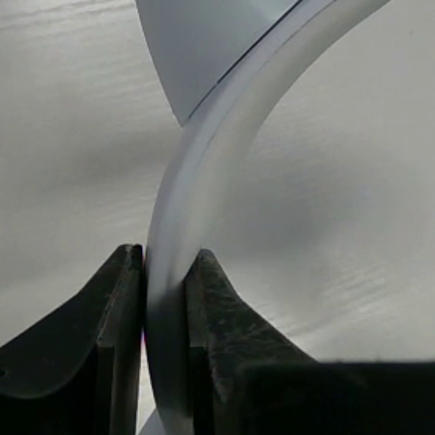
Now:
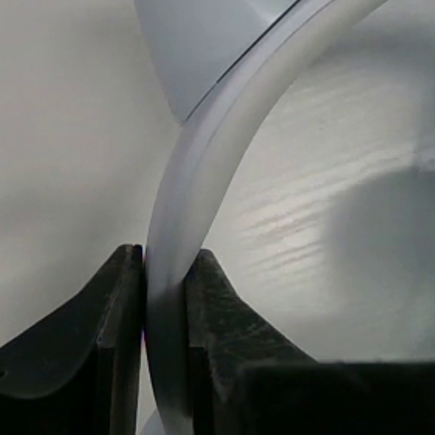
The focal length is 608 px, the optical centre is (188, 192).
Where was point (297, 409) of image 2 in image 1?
on the gripper
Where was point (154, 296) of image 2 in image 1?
moved
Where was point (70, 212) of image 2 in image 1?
hidden
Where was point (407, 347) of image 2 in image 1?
out of view
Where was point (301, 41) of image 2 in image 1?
moved
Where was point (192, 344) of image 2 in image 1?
on the gripper
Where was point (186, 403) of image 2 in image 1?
on the gripper
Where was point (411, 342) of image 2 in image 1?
out of view
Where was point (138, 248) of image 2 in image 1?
on the gripper
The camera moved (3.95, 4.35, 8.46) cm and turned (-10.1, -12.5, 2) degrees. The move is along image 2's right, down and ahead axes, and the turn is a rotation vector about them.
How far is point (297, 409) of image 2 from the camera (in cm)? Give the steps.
In image 1: it moves with the camera, so can't triangulate
Depth ≈ 3.2 cm
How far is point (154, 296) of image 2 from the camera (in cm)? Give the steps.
In image 1: it moved, so can't triangulate
Depth ≈ 12.4 cm
